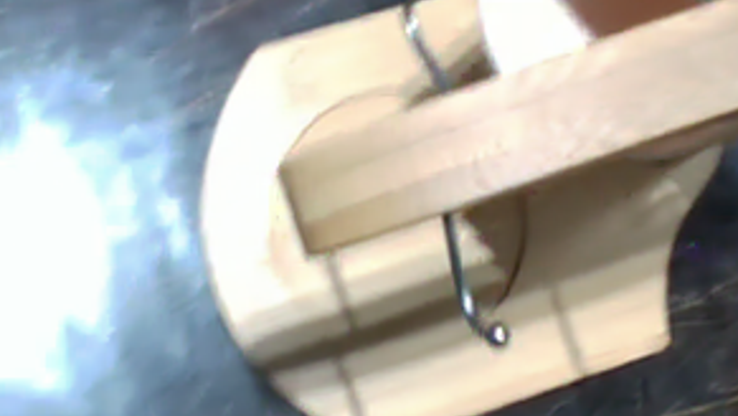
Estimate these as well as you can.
Operator: Give me the range from the camera to point (115, 404). Roughly is fine.
Robot: Roughly 40 centimeters.
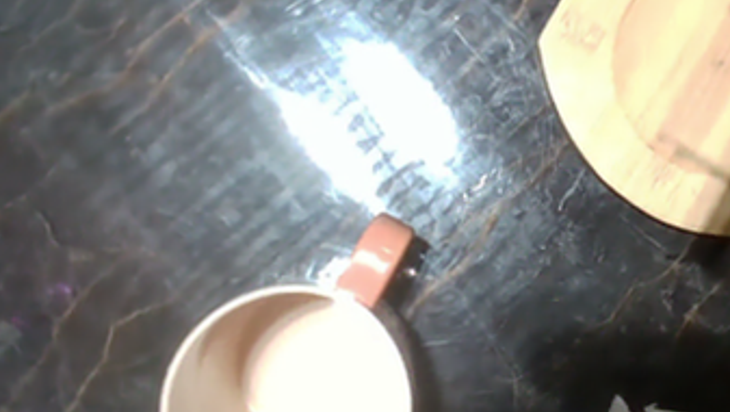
Operator: Give me the range from the camera to point (9, 285). Roughly is fine.
Robot: Roughly 44 centimeters.
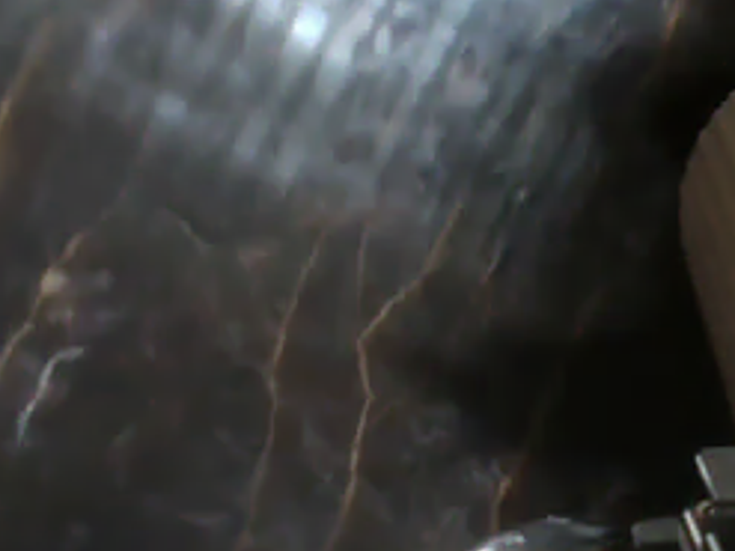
Operator: Give me the range from the camera to point (513, 87). Roughly is fine.
Robot: Roughly 32 centimeters.
